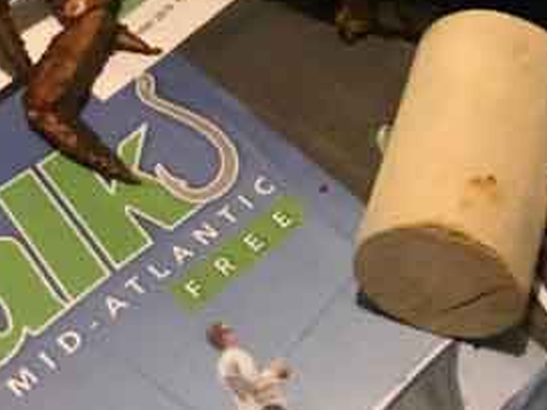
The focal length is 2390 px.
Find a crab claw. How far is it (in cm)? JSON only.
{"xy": [71, 91], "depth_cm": 54.7}
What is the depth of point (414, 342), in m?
0.509
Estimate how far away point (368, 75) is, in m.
0.560
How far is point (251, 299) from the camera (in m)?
0.516
